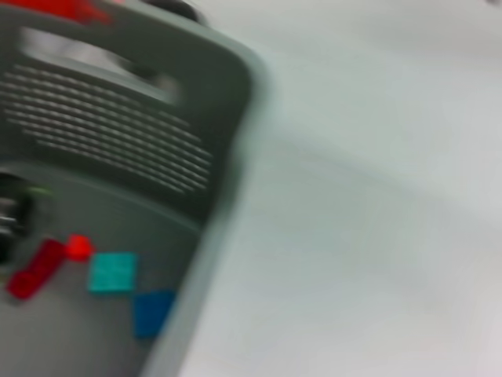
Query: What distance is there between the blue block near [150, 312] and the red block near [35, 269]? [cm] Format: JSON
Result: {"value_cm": 9}
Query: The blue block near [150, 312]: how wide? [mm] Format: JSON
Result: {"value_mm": 25}
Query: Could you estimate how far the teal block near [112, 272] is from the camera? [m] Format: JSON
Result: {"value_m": 0.37}
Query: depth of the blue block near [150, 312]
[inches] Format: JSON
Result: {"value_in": 14}
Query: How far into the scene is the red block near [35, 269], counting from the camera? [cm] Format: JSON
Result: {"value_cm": 37}
